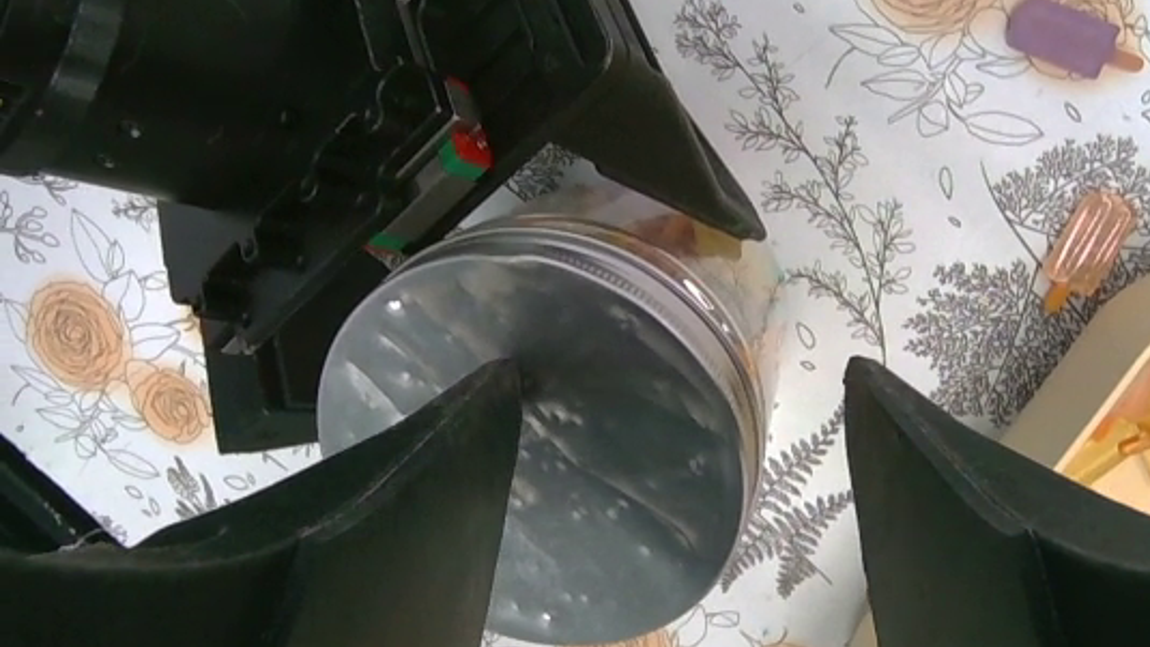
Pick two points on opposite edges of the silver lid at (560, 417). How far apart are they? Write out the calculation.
Physical size ~ 8.0 cm
Opposite edges: (414, 263), (714, 579)
Size in the image = sqrt((714 - 414)**2 + (579 - 263)**2) = 436 px
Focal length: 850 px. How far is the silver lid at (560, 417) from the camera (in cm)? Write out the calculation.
Distance = focal length * physical size / size in the image = 850 * 8.0 / 436 = 15.6 cm
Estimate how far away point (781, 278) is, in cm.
24.7
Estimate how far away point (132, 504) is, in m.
0.30
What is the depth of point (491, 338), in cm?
15.2
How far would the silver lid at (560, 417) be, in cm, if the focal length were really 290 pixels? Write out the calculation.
Distance = focal length * physical size / size in the image = 290 * 8.0 / 436 = 5.3 cm
